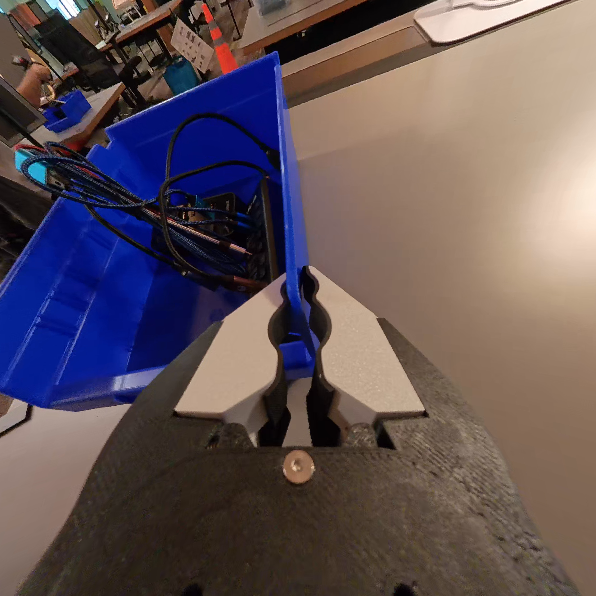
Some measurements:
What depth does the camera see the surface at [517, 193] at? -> Roughly 20.6 cm
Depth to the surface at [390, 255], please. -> Roughly 21.4 cm
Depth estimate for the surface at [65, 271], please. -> Roughly 20.8 cm
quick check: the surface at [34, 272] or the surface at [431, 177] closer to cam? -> The surface at [34, 272]
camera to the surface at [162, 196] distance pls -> Roughly 19.6 cm
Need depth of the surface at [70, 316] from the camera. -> Roughly 20.5 cm
